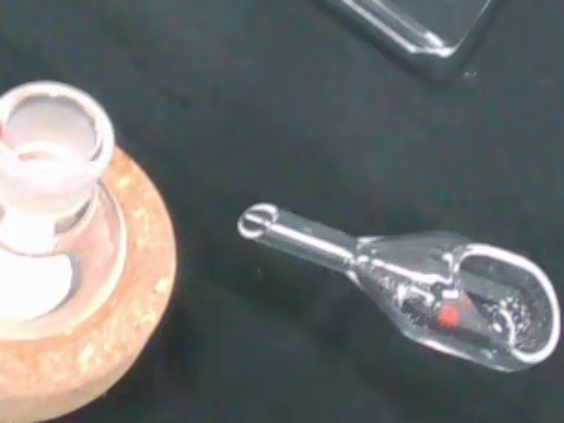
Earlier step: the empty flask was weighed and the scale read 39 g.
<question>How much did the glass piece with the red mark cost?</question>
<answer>The photo doesn't show its price, so I can't tell.</answer>
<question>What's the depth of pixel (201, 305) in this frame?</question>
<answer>13.5 inches</answer>
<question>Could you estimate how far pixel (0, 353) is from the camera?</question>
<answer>11.6 inches</answer>
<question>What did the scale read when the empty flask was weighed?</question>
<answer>39 g</answer>
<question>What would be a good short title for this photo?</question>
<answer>Laboratory glassware on a dark surface</answer>
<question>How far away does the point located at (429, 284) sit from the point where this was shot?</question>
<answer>14.0 inches</answer>
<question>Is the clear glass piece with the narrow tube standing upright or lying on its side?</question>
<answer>Lying on its side</answer>
